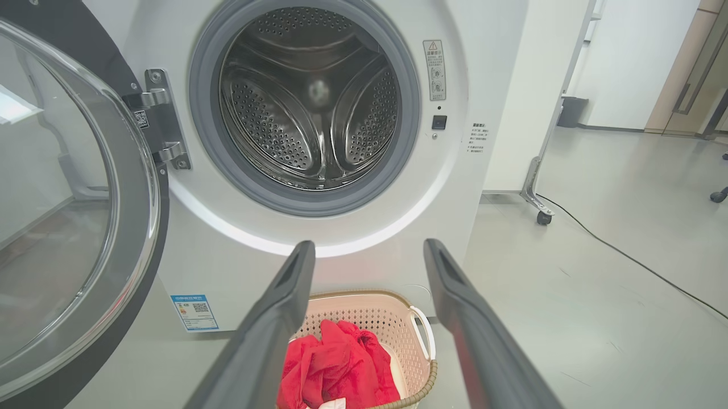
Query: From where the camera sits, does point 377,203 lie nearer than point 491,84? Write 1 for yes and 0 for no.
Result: 0
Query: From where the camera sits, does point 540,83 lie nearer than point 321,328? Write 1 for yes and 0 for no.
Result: 0
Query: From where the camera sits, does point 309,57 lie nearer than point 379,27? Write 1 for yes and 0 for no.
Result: 0
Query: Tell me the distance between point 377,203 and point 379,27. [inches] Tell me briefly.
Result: The distance is about 10.4 inches.
